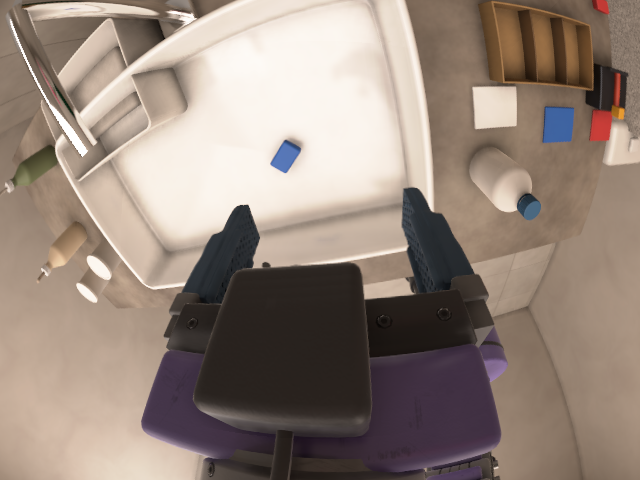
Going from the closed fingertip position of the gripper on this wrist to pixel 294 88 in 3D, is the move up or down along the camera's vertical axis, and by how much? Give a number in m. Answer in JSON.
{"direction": "up", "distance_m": 0.221}

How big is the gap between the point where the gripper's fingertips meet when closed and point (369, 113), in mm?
291

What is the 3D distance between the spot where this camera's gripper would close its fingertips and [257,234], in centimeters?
4.9

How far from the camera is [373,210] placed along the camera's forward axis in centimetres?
47.9

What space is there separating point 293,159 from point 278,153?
0.027 m

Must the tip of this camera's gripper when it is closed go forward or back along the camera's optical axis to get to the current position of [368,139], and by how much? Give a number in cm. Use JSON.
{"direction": "forward", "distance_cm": 23.9}

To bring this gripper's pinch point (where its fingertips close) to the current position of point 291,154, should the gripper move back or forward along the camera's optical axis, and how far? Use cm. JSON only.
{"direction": "forward", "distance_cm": 24.4}

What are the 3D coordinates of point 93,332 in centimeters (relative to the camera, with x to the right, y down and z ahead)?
(-169.3, 69.2, 126.7)

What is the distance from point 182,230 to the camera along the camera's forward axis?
1.765 feet

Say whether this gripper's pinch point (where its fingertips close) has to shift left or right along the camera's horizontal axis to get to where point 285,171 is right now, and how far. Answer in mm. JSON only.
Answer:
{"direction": "left", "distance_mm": 63}

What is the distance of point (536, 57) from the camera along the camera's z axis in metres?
0.230

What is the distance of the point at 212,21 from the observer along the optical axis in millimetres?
193

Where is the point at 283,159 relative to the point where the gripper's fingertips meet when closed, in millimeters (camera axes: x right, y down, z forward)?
(-65, -119, 251)

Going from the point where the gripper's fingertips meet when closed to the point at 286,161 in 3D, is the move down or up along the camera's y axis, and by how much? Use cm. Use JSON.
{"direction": "up", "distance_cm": 11.6}

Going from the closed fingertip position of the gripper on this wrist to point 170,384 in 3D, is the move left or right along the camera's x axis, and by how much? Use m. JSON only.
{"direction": "left", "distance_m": 0.047}

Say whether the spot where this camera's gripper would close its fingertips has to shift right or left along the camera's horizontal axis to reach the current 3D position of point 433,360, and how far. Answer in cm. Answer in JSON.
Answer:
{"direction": "right", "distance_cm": 2.4}

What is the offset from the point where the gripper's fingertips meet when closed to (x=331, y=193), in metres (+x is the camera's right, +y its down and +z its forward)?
(0.017, -0.070, 0.309)

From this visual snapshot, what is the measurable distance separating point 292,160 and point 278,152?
0.027 m

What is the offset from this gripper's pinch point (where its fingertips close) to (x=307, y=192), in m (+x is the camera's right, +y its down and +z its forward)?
(-0.027, -0.072, 0.309)

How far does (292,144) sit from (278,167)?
0.047 metres
